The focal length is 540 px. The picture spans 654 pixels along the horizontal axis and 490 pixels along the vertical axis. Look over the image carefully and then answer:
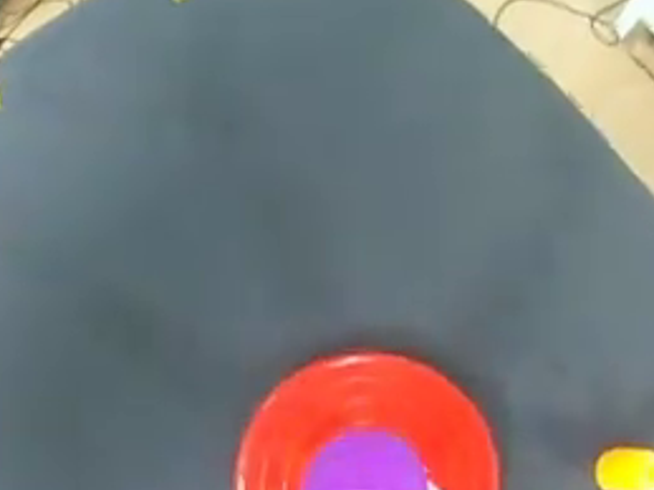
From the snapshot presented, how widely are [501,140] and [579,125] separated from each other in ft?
0.270

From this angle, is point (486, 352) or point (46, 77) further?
point (46, 77)

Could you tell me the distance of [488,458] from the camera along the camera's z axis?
310 mm

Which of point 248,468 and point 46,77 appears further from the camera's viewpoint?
point 46,77

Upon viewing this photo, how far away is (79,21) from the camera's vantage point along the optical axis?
46.6cm

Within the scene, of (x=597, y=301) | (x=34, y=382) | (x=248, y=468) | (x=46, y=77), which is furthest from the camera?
(x=46, y=77)

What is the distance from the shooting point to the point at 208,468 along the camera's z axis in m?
0.329

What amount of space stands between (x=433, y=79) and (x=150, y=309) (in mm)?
293

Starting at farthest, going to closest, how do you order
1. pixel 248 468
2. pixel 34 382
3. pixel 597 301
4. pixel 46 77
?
pixel 46 77, pixel 597 301, pixel 34 382, pixel 248 468

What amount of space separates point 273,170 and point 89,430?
234 mm

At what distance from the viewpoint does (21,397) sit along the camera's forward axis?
0.344m

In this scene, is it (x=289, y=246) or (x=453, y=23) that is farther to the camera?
(x=453, y=23)

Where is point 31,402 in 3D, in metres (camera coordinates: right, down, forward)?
(-0.223, 0.107, 0.343)

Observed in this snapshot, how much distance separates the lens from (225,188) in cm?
39.9

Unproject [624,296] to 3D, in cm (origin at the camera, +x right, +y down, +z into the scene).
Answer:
(23.4, 3.4, 37.4)

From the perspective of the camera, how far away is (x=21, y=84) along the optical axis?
0.441m

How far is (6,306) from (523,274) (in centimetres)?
40.1

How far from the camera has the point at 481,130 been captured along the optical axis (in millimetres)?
421

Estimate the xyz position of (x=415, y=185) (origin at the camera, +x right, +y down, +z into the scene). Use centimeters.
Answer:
(6.6, -4.6, 40.1)

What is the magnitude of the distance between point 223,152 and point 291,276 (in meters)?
0.116

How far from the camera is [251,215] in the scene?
1.284ft

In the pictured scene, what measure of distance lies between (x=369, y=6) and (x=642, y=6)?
126.9cm

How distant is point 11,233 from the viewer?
1.278 ft
